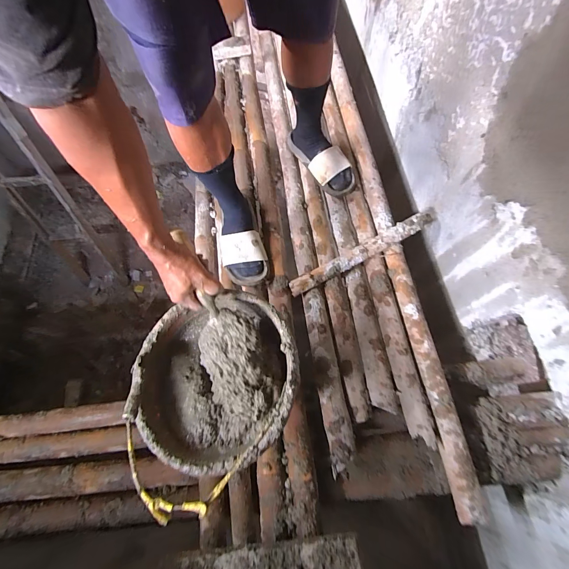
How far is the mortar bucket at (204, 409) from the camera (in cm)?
50.6
